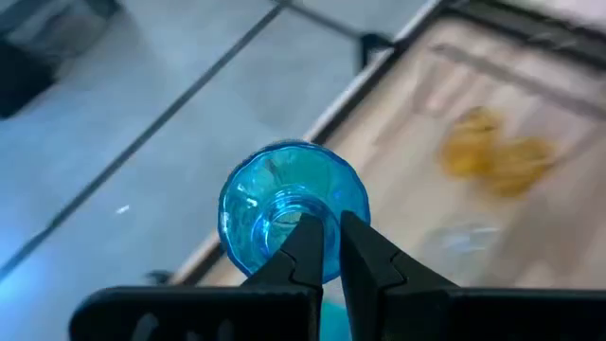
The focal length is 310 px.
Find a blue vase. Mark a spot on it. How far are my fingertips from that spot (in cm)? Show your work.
Where the fingertips would meet: at (333, 226), depth ≈ 11.0 cm
Blue vase: at (294, 180), depth ≈ 11.7 cm
Ahead = object depth − fingertip depth = 11.7 − 11.0 = 0.7 cm
Right of the fingertips ≈ -1.4 cm
Down from the fingertips ≈ -1.6 cm
Distance = √(ahead² + right² + down²) = √(0.7² + (-1.4)² + (-1.6)²) = 2.2 cm
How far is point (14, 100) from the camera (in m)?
2.111
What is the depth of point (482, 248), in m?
0.405
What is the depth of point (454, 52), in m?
0.595
